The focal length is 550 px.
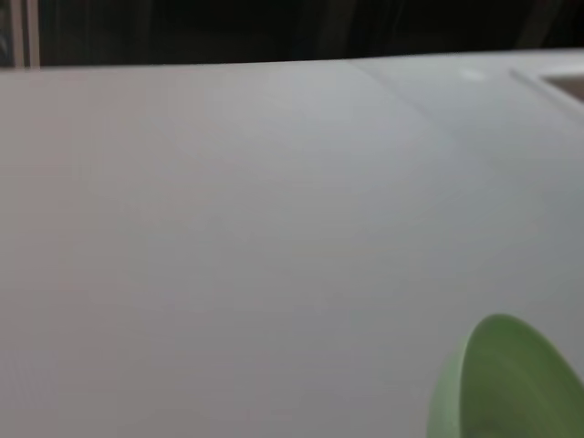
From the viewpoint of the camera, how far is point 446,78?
813 mm

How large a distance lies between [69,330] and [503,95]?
676 mm

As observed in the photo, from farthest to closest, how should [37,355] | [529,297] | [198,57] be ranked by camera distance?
1. [198,57]
2. [529,297]
3. [37,355]

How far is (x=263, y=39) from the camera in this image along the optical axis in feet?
5.378

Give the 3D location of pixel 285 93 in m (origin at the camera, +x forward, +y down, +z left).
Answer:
(0.690, -0.159, 0.001)

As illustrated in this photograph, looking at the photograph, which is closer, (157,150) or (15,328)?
(15,328)

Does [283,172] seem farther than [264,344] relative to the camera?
Yes

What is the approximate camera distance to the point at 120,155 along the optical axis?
1.737 feet

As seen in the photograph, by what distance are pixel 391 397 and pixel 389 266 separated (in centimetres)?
13.0

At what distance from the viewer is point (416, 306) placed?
0.452 meters

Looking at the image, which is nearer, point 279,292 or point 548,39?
point 279,292

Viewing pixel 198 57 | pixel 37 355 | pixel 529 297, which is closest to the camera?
pixel 37 355

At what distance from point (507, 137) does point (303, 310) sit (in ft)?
1.393

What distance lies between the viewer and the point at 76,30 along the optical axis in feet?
4.644

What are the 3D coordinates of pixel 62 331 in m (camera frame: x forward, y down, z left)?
(0.371, 0.073, 0.148)

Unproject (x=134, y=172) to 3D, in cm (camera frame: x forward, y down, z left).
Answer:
(51.4, -4.6, 13.9)

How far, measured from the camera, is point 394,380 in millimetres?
392

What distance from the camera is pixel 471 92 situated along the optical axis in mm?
790

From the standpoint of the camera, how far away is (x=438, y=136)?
2.216ft

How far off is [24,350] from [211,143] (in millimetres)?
287

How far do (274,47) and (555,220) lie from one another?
1241 millimetres

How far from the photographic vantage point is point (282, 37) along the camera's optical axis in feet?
5.454

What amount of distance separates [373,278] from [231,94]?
312 millimetres
